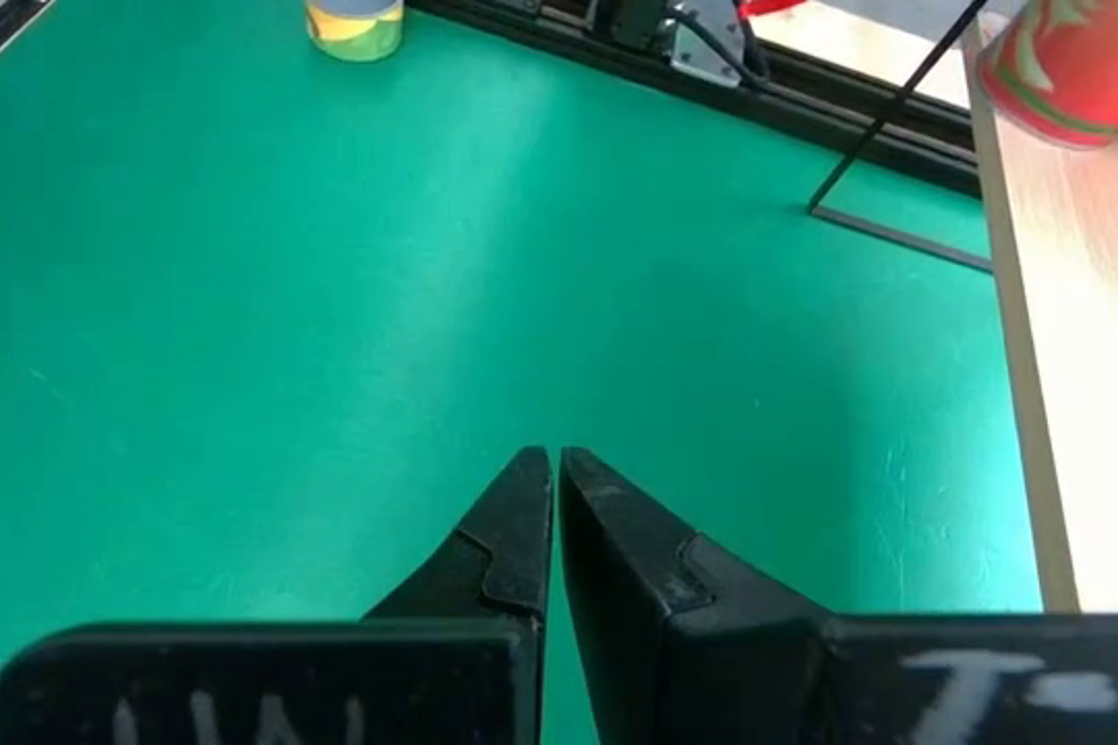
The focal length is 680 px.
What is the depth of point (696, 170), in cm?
45.0
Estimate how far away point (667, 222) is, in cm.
42.5
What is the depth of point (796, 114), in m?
0.474
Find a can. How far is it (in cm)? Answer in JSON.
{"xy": [363, 32], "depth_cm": 42.7}
